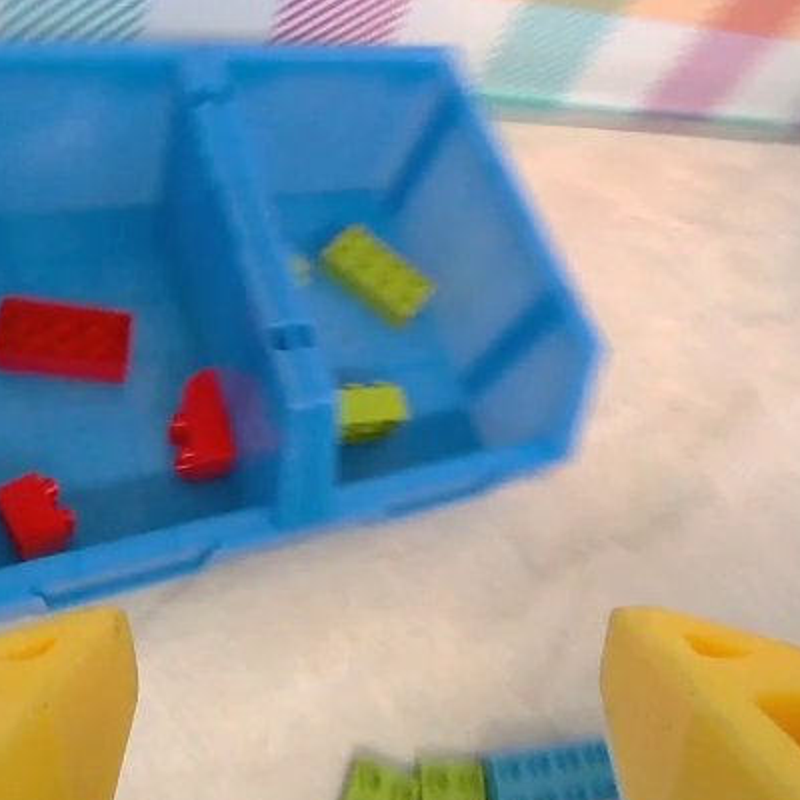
Q: Suppose a fan blew on the red lego near x=47, y=339 from the side that faces away from the centre of the picture. Which way would it get pushed, right or left?
A: Right.
Q: With the picture turned half a revolution, where would the red lego near x=47, y=339 lie relative to the gripper, left or right?
A: Right.
